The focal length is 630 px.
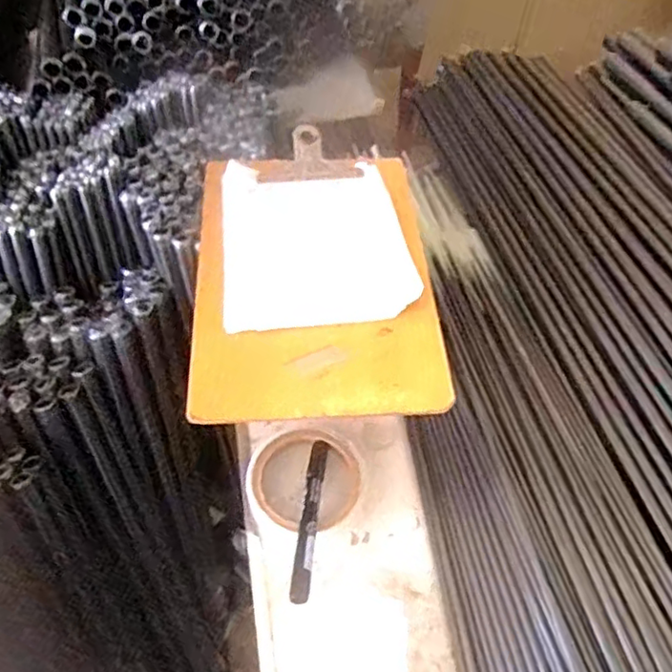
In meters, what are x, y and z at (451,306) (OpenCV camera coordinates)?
(0.109, -0.028, 0.597)

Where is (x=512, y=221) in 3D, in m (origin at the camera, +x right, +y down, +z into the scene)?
(0.196, -0.127, 0.699)

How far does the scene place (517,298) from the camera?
65.1cm

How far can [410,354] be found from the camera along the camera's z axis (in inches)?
18.76

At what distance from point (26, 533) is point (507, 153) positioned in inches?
26.26

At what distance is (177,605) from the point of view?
0.810 meters

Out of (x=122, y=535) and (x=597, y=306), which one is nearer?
(x=597, y=306)

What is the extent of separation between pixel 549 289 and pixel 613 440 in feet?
0.574

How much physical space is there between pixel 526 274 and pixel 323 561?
36.3 cm

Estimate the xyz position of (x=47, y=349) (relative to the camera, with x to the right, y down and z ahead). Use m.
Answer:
(-0.324, 0.016, 0.705)

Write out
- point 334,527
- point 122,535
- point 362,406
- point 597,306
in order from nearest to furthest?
point 362,406, point 334,527, point 597,306, point 122,535

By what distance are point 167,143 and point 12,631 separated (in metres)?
0.555

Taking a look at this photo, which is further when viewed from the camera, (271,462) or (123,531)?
(123,531)

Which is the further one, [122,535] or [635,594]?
[122,535]

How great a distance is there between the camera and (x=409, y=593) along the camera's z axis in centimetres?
48.2

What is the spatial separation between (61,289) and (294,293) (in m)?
0.362

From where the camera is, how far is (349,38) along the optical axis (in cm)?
88.0

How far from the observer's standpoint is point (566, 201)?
2.310ft

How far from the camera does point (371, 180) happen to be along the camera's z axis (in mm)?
598

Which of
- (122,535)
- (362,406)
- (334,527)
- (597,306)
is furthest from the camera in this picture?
(122,535)

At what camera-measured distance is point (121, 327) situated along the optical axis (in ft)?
2.289

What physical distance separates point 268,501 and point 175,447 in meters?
0.317

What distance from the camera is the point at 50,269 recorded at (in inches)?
28.72
